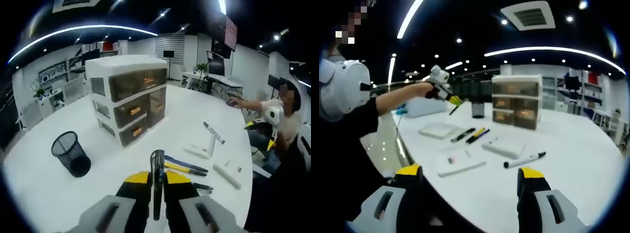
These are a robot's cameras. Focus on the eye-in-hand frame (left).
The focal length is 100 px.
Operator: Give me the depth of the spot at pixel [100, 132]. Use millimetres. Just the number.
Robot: 348
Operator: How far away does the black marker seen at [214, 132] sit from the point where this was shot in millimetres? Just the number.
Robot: 346
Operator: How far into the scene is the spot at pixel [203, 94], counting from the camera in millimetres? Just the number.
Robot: 749
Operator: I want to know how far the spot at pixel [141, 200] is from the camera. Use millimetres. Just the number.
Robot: 61
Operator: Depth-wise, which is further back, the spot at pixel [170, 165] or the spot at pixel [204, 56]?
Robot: spot at pixel [204, 56]
